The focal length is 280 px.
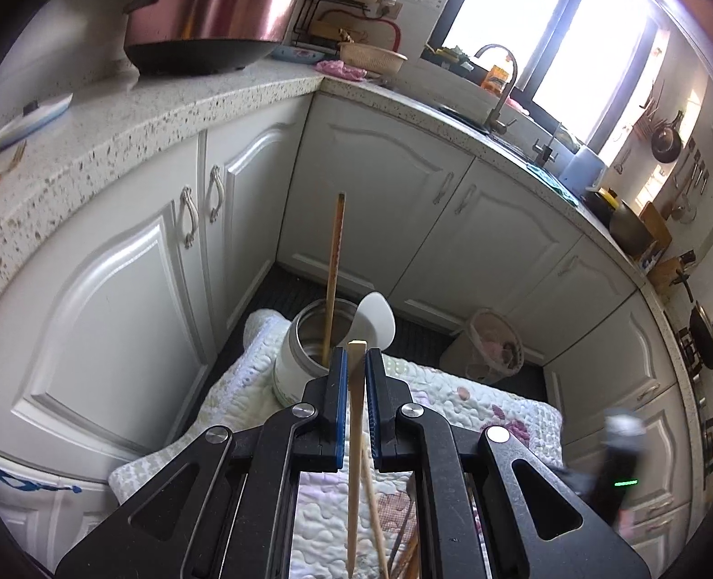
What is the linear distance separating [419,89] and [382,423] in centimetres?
127.1

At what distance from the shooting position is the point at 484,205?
0.718 m

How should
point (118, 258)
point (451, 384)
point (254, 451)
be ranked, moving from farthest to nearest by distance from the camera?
point (451, 384) > point (118, 258) > point (254, 451)

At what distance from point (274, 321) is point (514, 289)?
0.853 meters

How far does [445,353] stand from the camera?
105.0 centimetres

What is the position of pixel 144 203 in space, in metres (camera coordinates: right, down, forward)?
(-0.239, -0.097, 0.238)

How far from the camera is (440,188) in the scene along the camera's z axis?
2.356ft

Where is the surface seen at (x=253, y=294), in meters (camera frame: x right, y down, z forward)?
(-0.361, 0.017, 0.936)

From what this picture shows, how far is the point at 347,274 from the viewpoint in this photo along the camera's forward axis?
3.383 ft

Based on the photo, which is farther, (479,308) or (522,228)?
(479,308)

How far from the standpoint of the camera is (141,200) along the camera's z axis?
231 mm

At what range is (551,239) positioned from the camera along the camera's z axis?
2.376ft

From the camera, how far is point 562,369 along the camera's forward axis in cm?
103.9

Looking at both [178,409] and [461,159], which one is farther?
[461,159]

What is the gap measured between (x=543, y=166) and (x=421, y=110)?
757mm

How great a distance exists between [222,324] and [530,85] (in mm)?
1606

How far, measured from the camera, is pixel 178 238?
1.128 feet

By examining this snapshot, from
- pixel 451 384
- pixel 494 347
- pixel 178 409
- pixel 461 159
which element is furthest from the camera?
pixel 494 347

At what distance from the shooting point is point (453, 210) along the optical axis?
0.756m

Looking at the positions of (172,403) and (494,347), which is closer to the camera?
(172,403)

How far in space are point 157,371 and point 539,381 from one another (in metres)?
1.489

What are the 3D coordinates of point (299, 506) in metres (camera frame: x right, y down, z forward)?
(-0.062, 0.239, 0.234)

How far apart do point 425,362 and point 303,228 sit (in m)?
0.679
